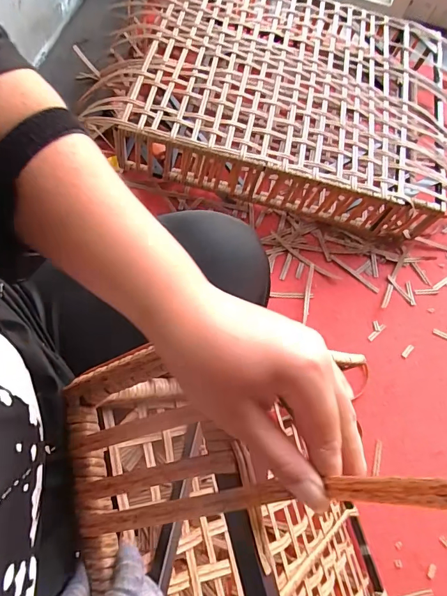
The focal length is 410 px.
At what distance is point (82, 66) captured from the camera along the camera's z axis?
100.6cm

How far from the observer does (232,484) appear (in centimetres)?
24.3

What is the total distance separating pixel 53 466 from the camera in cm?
28.8

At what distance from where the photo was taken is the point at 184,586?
13.95 inches

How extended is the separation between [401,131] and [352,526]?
2.710 feet

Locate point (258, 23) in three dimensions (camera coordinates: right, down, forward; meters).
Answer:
(0.090, -0.712, 1.019)

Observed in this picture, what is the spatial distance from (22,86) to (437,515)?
939mm

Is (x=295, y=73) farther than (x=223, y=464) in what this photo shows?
Yes

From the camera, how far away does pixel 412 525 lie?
79.4 cm

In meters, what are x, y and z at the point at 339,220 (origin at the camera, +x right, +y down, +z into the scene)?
(0.271, -0.184, 0.948)

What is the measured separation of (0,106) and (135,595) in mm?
303

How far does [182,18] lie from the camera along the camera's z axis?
958mm

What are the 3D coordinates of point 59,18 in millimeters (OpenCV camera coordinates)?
(-444, -759, 1050)

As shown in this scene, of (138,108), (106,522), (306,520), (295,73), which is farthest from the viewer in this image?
(295,73)

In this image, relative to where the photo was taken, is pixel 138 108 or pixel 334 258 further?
pixel 334 258

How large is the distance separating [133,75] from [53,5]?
1.344 feet

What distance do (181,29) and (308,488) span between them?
3.423 feet

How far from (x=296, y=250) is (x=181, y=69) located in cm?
49.5

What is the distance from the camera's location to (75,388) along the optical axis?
0.995 feet

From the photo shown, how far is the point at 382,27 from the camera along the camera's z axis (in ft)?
3.453

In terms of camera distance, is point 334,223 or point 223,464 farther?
point 334,223

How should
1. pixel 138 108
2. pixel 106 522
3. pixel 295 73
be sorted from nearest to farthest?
1. pixel 106 522
2. pixel 138 108
3. pixel 295 73

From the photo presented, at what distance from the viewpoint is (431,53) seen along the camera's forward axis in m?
1.139
